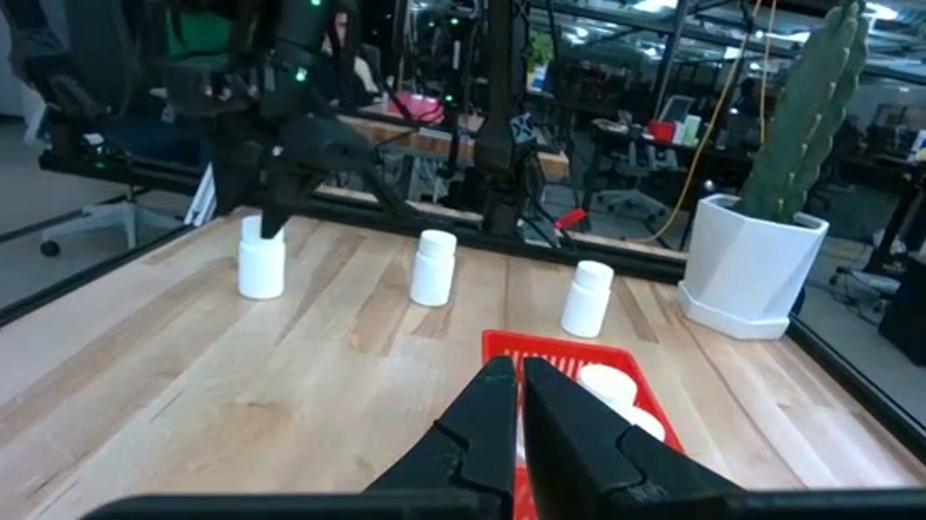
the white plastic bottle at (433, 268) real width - 42 millimeters.
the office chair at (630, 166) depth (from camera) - 3659 millimeters.
